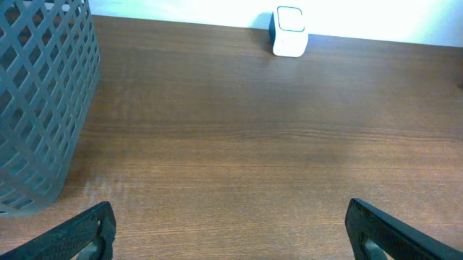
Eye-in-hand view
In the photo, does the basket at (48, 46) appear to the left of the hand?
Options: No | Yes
Yes
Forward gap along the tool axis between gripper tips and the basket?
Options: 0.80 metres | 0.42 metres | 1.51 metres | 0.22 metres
0.22 metres
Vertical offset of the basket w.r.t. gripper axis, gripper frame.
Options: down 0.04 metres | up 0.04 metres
up 0.04 metres
